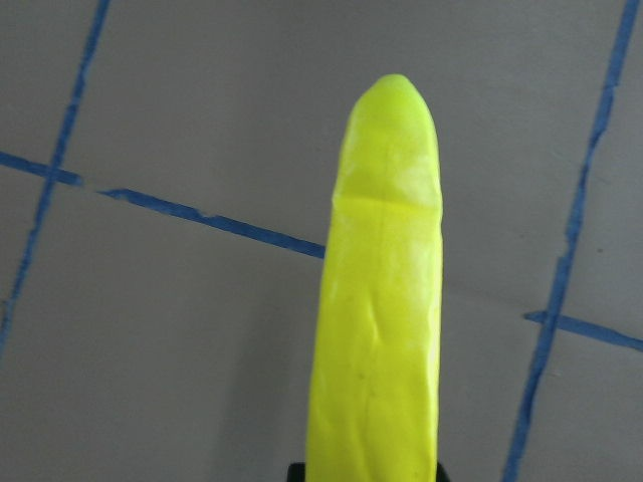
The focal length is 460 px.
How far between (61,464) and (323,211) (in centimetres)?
28.1

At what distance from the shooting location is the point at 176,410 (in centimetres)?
35.3

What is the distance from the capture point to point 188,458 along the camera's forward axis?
350 millimetres

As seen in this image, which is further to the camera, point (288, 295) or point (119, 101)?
point (119, 101)

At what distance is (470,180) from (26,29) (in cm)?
38.2

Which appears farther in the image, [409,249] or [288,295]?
[288,295]

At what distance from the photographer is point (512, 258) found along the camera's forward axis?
1.107 ft

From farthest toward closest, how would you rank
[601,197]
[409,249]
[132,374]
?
[132,374] > [601,197] > [409,249]

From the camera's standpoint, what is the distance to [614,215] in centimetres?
33.3

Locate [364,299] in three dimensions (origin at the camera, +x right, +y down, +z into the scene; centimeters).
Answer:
(1.1, 1.6, 12.6)

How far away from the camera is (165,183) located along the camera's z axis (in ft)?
1.198

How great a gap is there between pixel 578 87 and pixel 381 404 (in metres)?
0.322

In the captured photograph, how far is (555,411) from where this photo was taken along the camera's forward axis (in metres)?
0.327

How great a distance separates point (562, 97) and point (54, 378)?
1.449 feet

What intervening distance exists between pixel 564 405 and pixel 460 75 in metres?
0.251

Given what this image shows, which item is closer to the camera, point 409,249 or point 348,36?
point 409,249

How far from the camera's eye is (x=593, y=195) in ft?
1.101

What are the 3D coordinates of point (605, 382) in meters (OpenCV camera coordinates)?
(0.199, 0.100, 0.326)

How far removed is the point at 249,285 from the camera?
354 mm

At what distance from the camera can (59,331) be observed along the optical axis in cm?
36.4

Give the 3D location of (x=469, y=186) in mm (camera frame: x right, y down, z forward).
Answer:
(109, -39, 344)

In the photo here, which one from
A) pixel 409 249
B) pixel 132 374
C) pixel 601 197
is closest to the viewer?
pixel 409 249

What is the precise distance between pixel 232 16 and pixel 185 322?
24.5 centimetres
